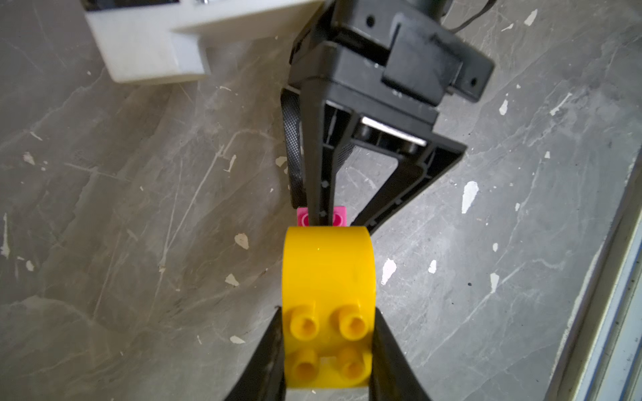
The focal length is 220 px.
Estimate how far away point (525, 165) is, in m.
0.19
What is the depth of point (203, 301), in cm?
17.4
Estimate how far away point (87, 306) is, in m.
0.17
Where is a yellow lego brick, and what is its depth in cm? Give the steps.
Pixel: (328, 288)
Opposite edges: (283, 307), (374, 307)
Span in pixels = 374 - 283 = 91 px
Physical span ≈ 3.0 cm
Depth = focal length × physical span / span in pixels = 220 × 3.0 / 91 = 7.3 cm
